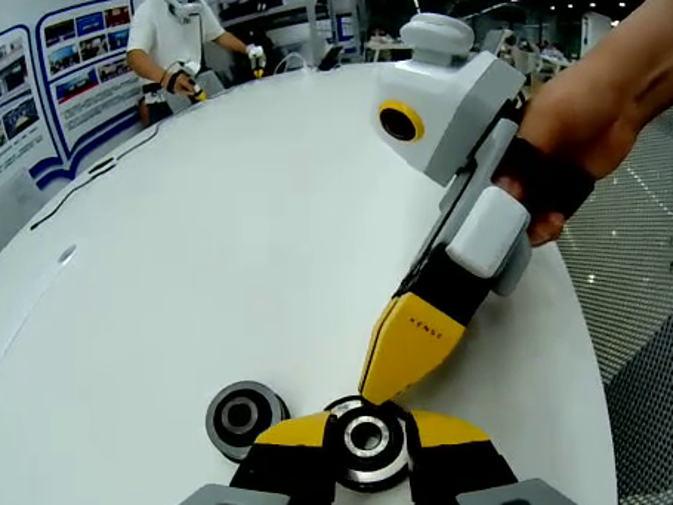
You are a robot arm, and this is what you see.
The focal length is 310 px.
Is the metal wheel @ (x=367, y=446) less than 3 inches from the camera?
No
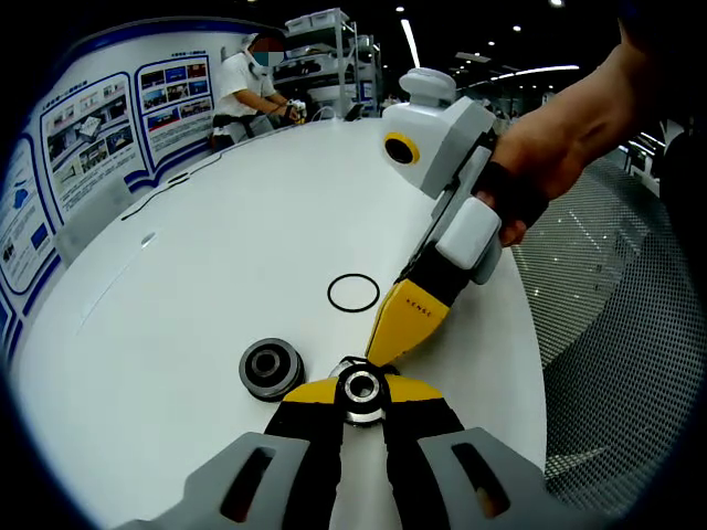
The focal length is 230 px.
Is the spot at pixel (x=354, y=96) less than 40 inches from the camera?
No
